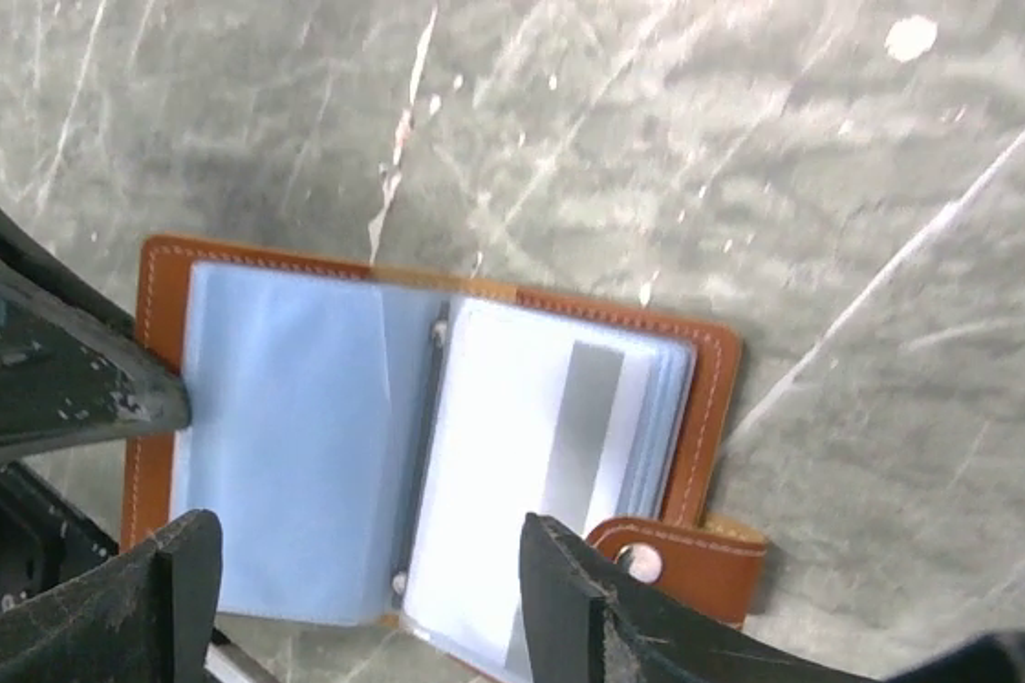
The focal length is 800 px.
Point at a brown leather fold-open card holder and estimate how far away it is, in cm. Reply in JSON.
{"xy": [425, 403], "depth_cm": 21.2}
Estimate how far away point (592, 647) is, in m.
0.095
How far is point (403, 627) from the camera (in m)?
0.240
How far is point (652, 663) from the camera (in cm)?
7.5
